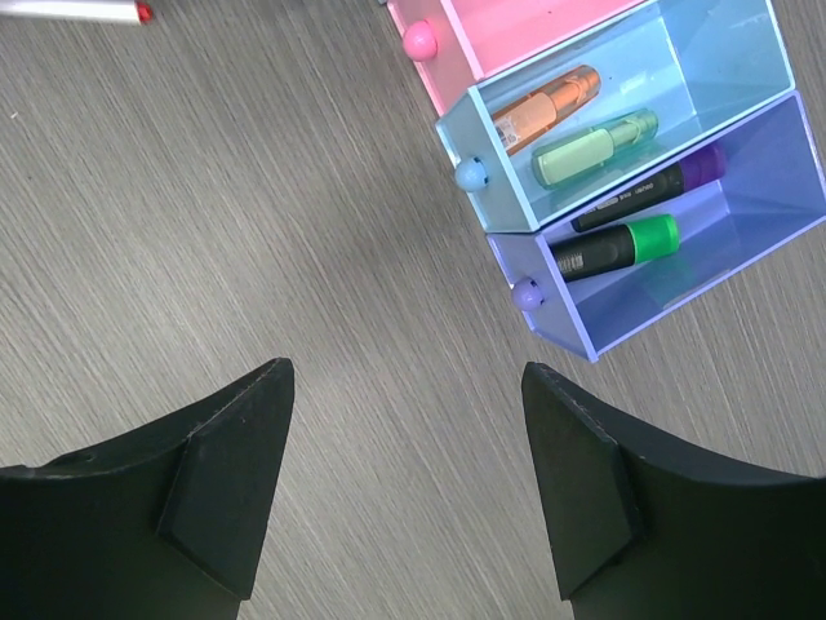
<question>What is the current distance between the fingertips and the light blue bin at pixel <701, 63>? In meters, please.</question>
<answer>0.293 m</answer>
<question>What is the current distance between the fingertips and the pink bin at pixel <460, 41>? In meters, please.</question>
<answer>0.160 m</answer>
